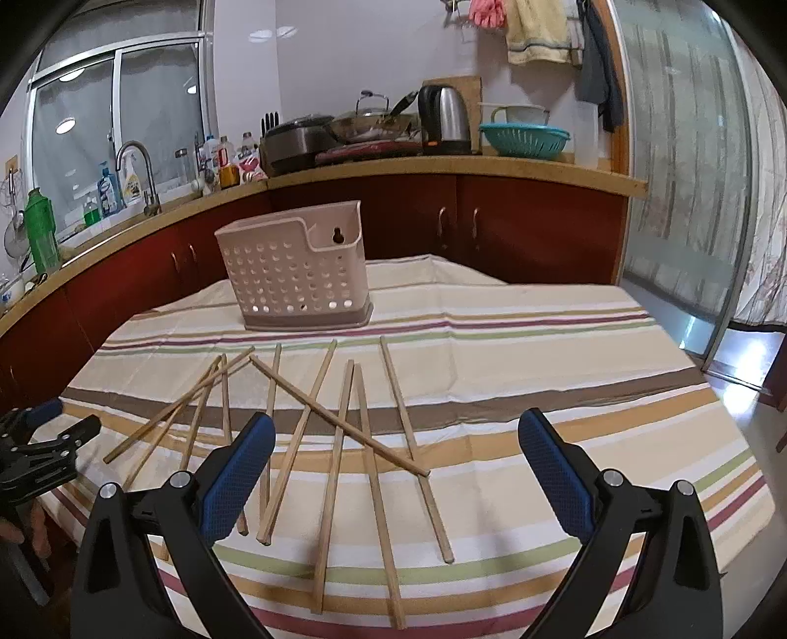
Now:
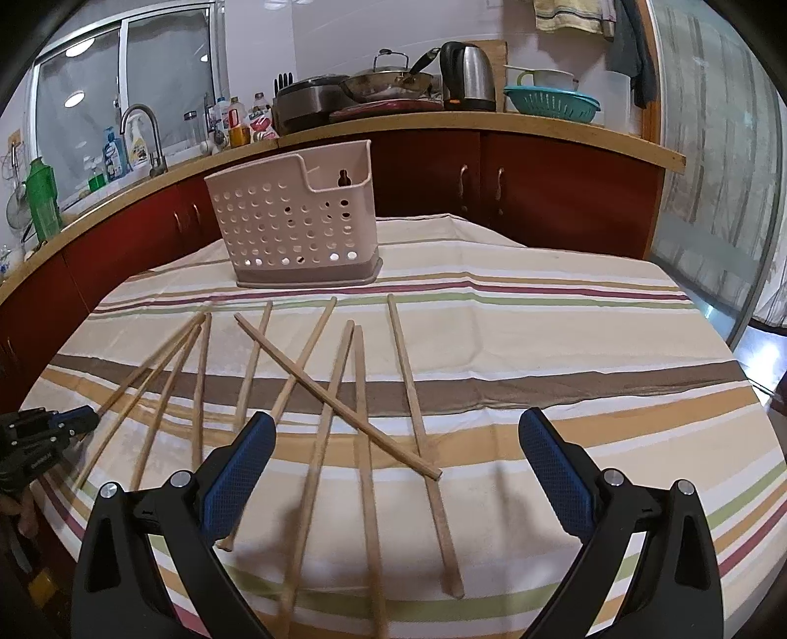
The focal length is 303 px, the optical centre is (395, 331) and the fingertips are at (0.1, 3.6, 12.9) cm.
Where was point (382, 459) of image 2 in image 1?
[384, 465]
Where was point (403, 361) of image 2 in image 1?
[396, 390]
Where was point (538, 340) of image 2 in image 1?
[505, 367]
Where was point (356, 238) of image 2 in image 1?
[351, 289]
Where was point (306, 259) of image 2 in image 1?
[307, 307]
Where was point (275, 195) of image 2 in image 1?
[280, 253]
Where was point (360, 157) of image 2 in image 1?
[351, 216]
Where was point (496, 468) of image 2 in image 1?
[472, 467]
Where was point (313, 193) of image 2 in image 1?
[314, 252]
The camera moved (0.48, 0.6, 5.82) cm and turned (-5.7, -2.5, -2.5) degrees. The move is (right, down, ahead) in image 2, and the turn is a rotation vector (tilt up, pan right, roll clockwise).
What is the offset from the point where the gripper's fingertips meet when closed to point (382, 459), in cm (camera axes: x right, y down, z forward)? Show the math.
In image 1: (384, 465)
Lens distortion: too large to triangulate
Depth by eye ≈ 16.2 cm
Right of the camera ≈ -0.7 cm
Down from the camera ≈ 7.3 cm
From the fingertips = (right, down, depth) − fingertips = (-0.7, 7.3, 16.2) − (0.1, 3.6, 12.9) = (-0.8, 3.7, 3.3) cm
Between the fingers? no
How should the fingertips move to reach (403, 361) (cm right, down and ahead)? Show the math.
In image 1: (396, 390)
Lens distortion: small
With the camera's turn undone = (396, 390) rotated by (5.7, 2.5, 2.5) degrees = (407, 360)
Shift in x = 407 − 403 = 4 px, too small to triangulate
Depth by eye ≈ 22.1 cm
Right of the camera = (x − centre x) × depth ÷ focal length = (403 − 395) × 22.1 ÷ 303 = 0.6 cm
Down from the camera = (y − centre y) × depth ÷ focal length = (361 − 331) × 22.1 ÷ 303 = 2.2 cm
From the fingertips = (right, down, depth) − fingertips = (0.6, 2.2, 22.1) − (0.1, 3.6, 12.9) = (0.5, -1.4, 9.2) cm
Between the fingers? no
